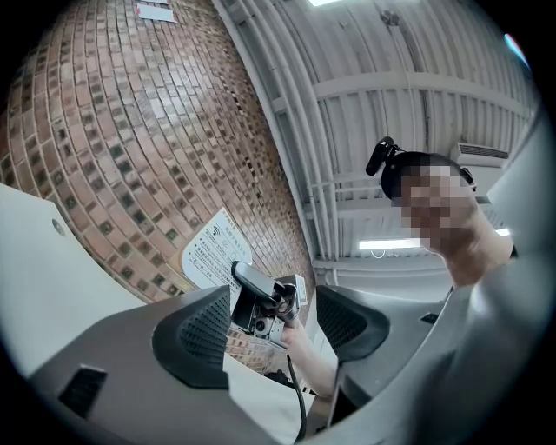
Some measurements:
distance from camera to point 292,102: 1.1 m
distance from camera to point 278,195: 1.4 m
distance from camera to point 268,189: 1.2 m
distance from camera to point 225,205: 0.8 m
distance from camera to point 334,234: 2.1 m
distance from camera to point 287,335: 0.2 m
